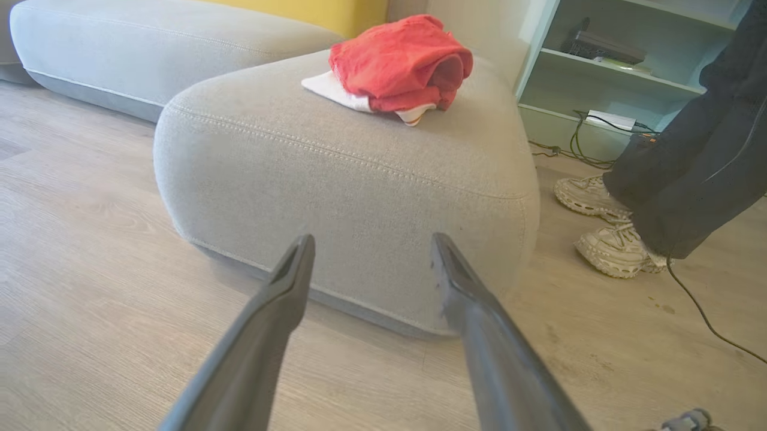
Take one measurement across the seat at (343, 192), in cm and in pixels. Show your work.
True size ≈ 55.1 cm
Edges: (158, 187), (539, 198)
Size in the image = √((539 − 158)² + (198 − 187)²) = 381 px
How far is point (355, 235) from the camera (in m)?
0.378
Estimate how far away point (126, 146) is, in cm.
89.4
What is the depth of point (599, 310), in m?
0.669
